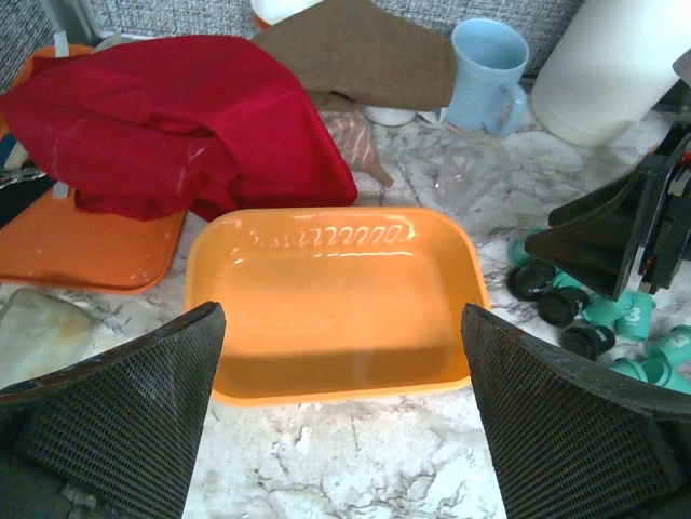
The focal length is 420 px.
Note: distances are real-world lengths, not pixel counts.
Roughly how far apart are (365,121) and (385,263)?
0.16 meters

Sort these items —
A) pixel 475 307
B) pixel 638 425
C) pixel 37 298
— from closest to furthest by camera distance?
pixel 638 425 → pixel 475 307 → pixel 37 298

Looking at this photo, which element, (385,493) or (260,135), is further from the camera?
(260,135)

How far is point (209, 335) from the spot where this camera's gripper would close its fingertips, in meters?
0.04

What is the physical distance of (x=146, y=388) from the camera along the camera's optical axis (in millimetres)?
92

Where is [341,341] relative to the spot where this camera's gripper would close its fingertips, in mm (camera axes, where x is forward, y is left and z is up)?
(235, -3, -55)

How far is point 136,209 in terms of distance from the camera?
402mm

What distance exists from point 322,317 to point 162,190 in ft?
0.58

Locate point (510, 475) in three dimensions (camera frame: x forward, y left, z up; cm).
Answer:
(10.7, -4.2, -5.5)

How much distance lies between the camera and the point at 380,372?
375mm

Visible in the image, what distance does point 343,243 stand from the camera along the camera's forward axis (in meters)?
0.41

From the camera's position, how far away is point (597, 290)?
305 mm

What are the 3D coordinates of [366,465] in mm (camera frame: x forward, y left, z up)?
(343, -17, -166)

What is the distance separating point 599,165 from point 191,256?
500mm

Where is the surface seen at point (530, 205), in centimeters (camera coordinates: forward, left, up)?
(48.9, -21.5, 6.4)

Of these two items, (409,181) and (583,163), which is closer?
(409,181)

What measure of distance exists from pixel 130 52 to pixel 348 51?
22.8 centimetres

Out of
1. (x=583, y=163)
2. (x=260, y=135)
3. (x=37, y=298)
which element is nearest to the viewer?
(x=37, y=298)

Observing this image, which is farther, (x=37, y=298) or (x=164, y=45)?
(x=164, y=45)

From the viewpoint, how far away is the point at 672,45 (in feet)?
1.37

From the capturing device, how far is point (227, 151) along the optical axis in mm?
376

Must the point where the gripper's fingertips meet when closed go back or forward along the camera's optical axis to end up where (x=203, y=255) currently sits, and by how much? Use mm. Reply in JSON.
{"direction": "forward", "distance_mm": 199}

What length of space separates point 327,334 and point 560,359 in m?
0.30

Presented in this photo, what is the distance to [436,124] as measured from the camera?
0.53m

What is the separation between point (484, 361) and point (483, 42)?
1.594ft

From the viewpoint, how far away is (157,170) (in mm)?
346

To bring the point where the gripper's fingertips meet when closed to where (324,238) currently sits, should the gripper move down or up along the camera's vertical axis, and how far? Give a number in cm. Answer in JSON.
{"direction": "up", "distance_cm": 3.9}
